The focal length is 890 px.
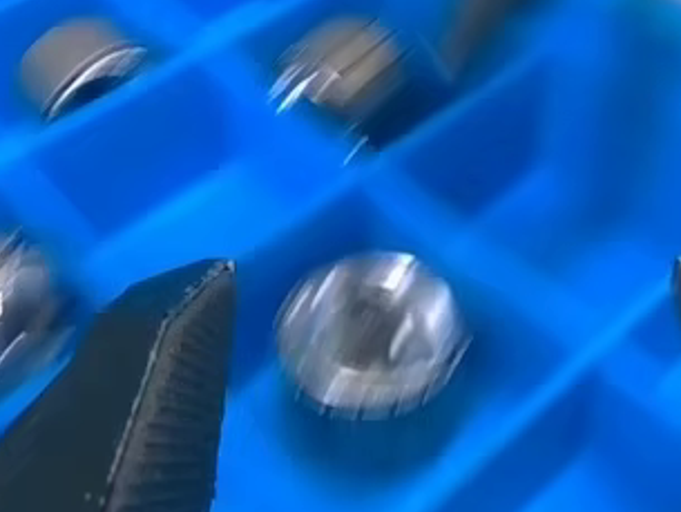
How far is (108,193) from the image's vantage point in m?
0.199

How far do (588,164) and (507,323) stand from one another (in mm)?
50

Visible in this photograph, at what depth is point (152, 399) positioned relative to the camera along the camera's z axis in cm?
7.3

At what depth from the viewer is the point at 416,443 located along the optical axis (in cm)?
16.2

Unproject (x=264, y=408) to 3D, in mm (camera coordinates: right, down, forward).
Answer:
(-15, 29, 172)

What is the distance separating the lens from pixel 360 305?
167 mm

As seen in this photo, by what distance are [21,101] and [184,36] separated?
0.148 feet

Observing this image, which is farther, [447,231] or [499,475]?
[447,231]

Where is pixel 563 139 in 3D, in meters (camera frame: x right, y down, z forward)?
(0.050, -0.026, 0.193)

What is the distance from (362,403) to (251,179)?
0.242 ft

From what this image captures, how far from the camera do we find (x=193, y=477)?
3.34 inches

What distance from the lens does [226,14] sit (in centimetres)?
25.6

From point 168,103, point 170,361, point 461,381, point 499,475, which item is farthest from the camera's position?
point 168,103

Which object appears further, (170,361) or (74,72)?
(74,72)

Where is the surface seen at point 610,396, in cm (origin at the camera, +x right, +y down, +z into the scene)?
(4.5, 2.4, 14.8)

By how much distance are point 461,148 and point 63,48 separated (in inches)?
4.07

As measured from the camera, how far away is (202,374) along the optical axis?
3.52 inches

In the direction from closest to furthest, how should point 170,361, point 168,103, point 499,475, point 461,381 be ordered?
point 170,361 → point 499,475 → point 461,381 → point 168,103

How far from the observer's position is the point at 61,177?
192mm

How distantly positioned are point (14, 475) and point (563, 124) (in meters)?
0.151

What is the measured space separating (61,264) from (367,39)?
0.087 meters

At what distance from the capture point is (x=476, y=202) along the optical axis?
0.644ft

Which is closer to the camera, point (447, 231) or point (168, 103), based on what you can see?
point (447, 231)
